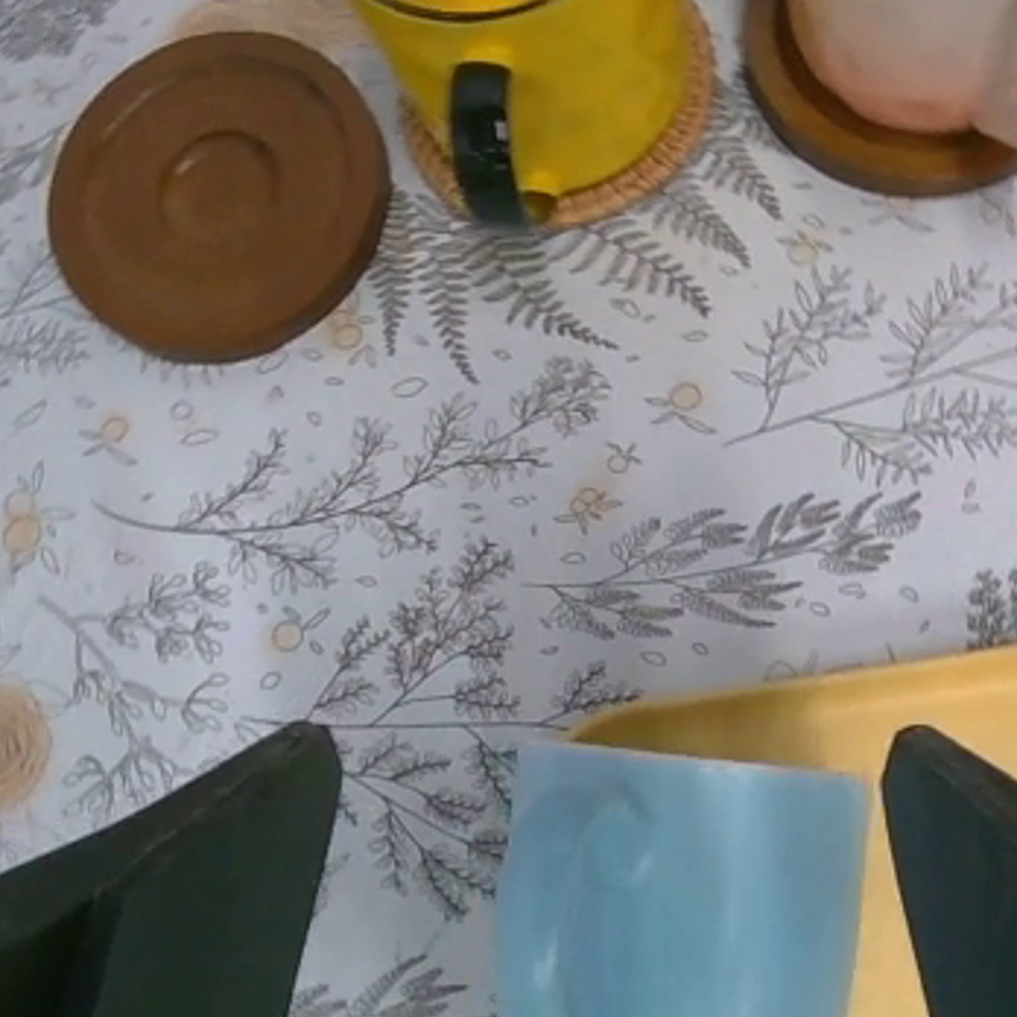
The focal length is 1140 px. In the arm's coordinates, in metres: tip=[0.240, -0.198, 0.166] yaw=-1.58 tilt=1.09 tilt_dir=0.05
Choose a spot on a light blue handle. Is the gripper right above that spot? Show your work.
Light blue handle: at (553, 831)
Spot straight below the gripper: (652, 786)
Offset right in the image ≈ -0.020 m
Offset up in the image ≈ -0.009 m
Image right, in the arm's axes = (cos(yaw), sin(yaw)) = (cos(-1.58), sin(-1.58)) = (-0.009, -1.000)
Image up, in the arm's axes = (-sin(yaw), cos(yaw)) = (1.000, -0.009)
Move = offset right * image right + offset up * image up = -0.020 * (-0.009, -1.000) + (-0.009) * (1.000, -0.009) = (-0.009, 0.020) m
New position = tip + move = (0.240, -0.198) + (-0.009, 0.020) = (0.231, -0.178) m
Length of the move = sqrt((-0.009)^2 + 0.020^2) = 0.022 m
Lined up (within 0.02 m)? 0.022 >= 0.02, so no
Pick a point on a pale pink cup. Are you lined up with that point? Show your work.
Pale pink cup: at (936, 4)
Spot straight below the gripper: (652, 786)
Offset right in the image ≈ 0.066 m
Offset up in the image ≈ 0.185 m
Image right, in the arm's axes = (cos(yaw), sin(yaw)) = (cos(-1.58), sin(-1.58)) = (-0.009, -1.000)
Image up, in the arm's axes = (-sin(yaw), cos(yaw)) = (1.000, -0.009)
Move = offset right * image right + offset up * image up = 0.066 * (-0.009, -1.000) + 0.185 * (1.000, -0.009) = (0.184, -0.068) m
New position = tip + move = (0.240, -0.198) + (0.184, -0.068) = (0.424, -0.266) m
Length of the move = sqrt(0.184^2 + (-0.068)^2) = 0.196 m
Lined up (within 0.02 m)? 0.196 >= 0.02, so no
